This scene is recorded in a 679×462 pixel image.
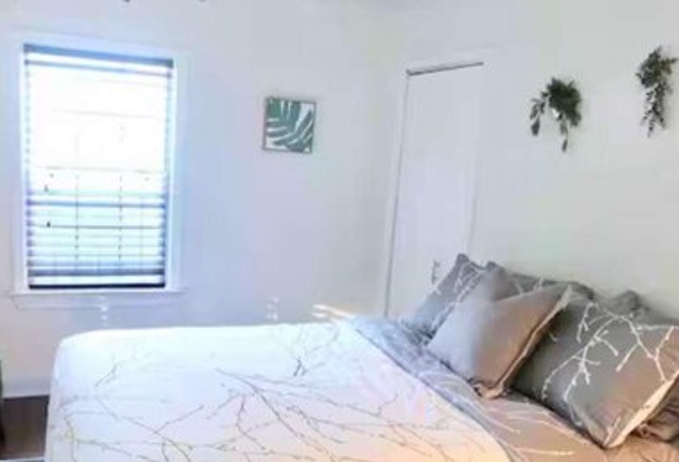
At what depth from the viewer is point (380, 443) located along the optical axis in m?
1.78

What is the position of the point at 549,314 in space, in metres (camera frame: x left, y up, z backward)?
(-0.75, -0.30, -2.24)

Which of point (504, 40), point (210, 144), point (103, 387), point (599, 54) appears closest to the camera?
point (103, 387)

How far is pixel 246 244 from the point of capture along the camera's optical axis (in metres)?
3.96

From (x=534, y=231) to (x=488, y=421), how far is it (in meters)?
1.23

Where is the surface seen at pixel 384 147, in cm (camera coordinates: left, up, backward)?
(-30, 54, -413)

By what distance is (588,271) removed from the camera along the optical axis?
264cm

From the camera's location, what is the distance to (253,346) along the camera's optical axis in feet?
8.31

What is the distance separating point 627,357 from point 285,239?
2.47 metres

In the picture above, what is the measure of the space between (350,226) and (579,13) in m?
1.99

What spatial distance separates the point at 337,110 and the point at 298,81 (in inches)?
12.2

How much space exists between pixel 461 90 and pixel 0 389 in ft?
8.89

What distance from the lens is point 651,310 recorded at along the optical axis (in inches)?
90.5

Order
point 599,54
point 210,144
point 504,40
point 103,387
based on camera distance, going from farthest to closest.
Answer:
1. point 210,144
2. point 504,40
3. point 599,54
4. point 103,387

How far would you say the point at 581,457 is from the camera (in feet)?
5.94

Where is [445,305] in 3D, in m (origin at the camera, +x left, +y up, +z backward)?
(-0.47, -0.33, -2.78)

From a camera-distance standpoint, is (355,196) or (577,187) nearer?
(577,187)

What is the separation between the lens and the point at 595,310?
2.20 m

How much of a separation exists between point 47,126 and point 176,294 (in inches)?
46.4

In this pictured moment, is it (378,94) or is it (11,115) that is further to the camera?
(378,94)

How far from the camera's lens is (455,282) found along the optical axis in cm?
285

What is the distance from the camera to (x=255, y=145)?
12.7 feet

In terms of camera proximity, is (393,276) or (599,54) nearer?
(599,54)
